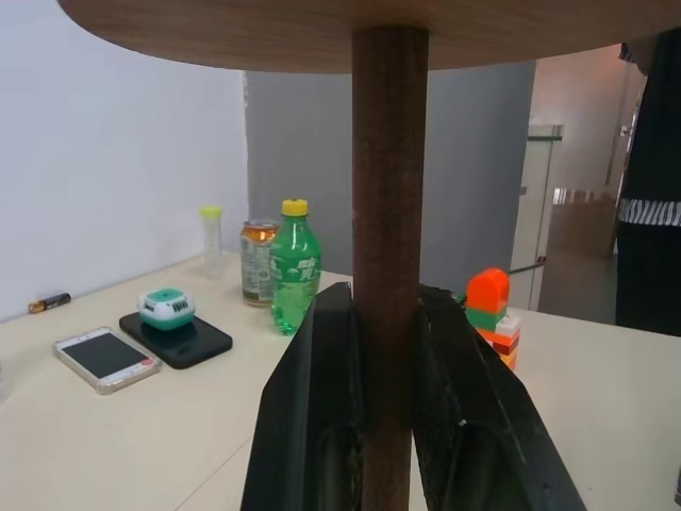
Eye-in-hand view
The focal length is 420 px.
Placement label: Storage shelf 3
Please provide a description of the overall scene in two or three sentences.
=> A black gripper holds a brown rod upright, with a broad, rounded brown object at its top, above a pale tabletop. Various small items rest on the table, including a drink can, a bottle, a phone and a stack of colorful blocks. Behind the table are white and gray walls, with a doorway area to the right.
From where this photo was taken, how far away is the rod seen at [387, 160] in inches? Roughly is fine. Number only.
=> 3
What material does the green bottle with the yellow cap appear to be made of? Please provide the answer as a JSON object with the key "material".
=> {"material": "plastic"}
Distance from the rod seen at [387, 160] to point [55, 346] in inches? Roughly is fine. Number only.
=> 20
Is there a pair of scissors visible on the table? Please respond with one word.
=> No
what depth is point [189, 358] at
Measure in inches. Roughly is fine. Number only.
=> 17
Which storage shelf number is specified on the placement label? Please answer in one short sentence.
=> The label specifies storage shelf 3.
